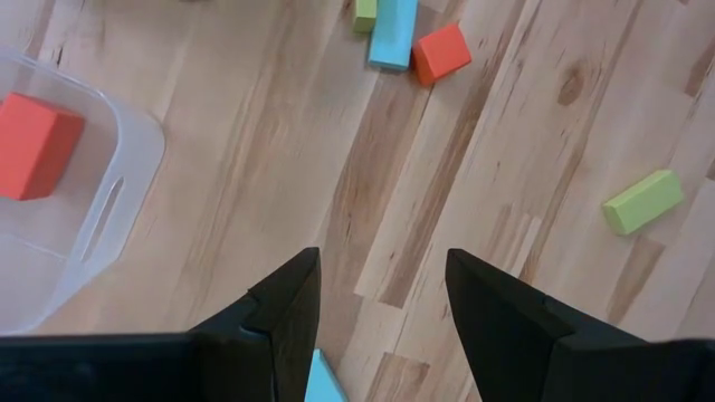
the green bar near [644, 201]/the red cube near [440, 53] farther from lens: the green bar
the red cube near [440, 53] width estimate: 39 mm
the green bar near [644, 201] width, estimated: 33 mm
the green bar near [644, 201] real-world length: 67 mm
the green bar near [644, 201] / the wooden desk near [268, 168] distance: 313 mm
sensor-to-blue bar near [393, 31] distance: 261 mm
